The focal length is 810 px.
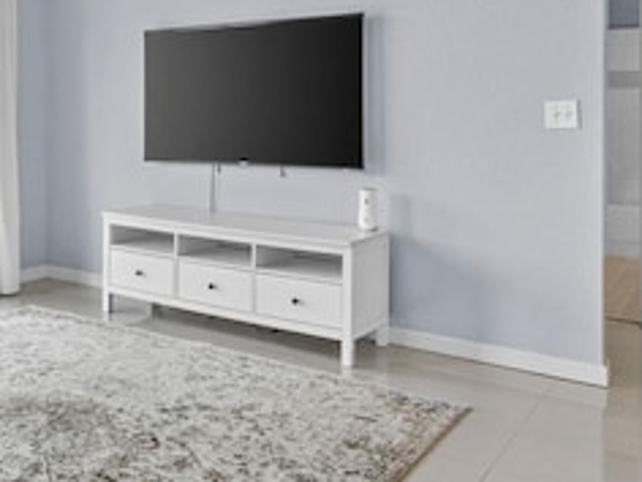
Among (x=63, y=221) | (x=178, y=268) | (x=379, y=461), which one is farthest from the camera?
(x=63, y=221)

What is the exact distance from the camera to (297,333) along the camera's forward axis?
4.10 meters

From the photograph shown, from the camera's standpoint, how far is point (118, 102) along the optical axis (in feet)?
15.5

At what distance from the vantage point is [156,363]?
3544 mm

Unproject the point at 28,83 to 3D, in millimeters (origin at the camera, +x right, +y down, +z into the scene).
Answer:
(-1839, -985, 4811)

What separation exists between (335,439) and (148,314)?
5.74ft

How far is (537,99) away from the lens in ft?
12.3

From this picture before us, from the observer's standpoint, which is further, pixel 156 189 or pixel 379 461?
pixel 156 189

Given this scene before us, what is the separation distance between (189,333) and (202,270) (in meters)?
0.32

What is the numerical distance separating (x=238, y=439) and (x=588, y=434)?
1.24 m

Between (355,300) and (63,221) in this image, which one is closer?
(355,300)

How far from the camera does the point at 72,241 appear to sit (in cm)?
501

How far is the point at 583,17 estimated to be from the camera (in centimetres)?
362

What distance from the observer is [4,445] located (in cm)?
262

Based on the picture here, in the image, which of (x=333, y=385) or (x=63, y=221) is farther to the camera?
(x=63, y=221)

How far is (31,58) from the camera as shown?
15.8ft

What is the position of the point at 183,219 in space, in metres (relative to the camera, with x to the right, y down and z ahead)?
(-0.72, -0.11, 4.19)

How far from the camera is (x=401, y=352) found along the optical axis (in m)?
4.05

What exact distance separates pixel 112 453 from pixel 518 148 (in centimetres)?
221

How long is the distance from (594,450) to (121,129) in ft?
9.64

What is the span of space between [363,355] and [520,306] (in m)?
0.71

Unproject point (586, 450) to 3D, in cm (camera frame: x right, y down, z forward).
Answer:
(83, 67, 310)

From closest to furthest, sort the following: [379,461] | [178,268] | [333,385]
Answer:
[379,461]
[333,385]
[178,268]
